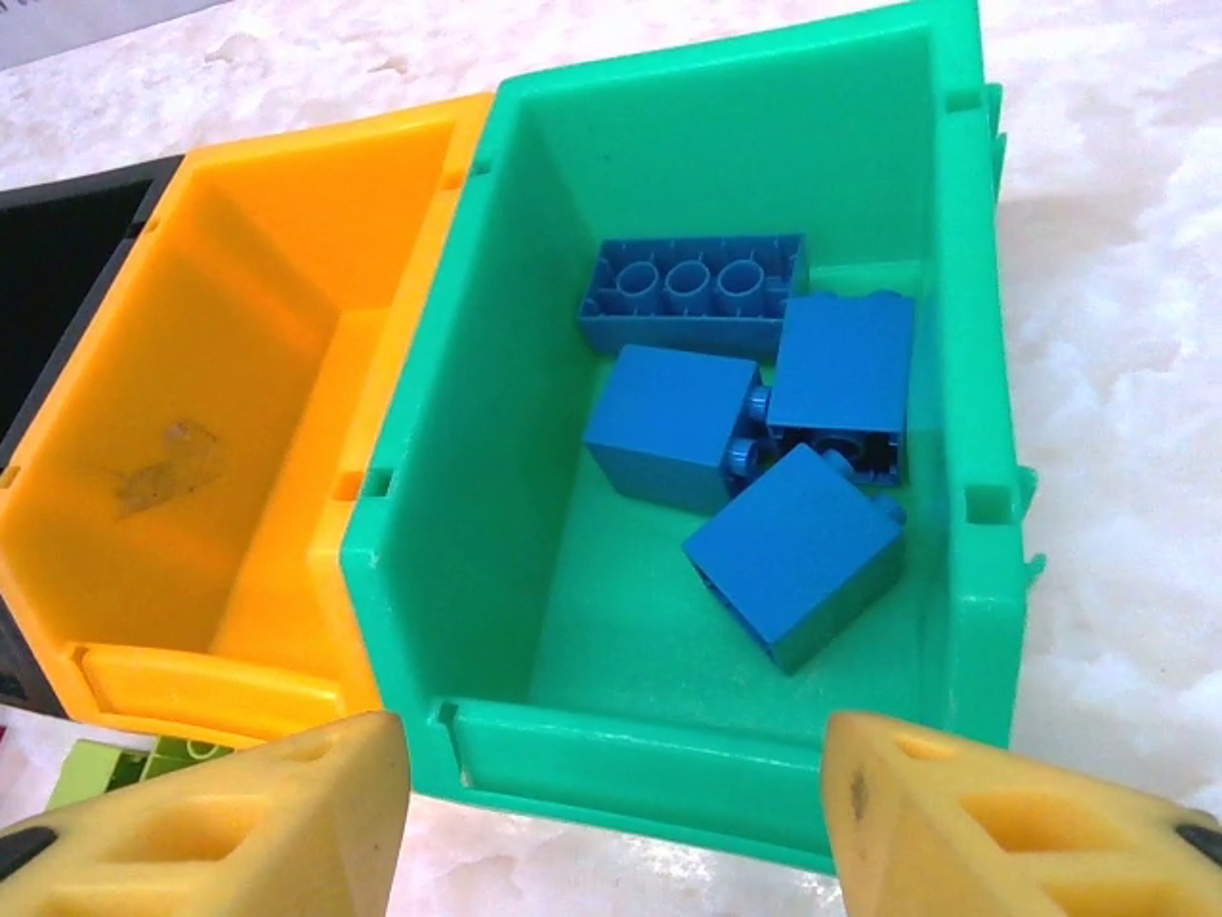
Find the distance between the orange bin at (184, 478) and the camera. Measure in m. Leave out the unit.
0.242
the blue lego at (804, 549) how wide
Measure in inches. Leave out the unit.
1.5
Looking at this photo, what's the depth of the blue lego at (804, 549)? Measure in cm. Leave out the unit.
16.5
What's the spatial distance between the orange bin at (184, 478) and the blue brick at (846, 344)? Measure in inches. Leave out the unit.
8.2
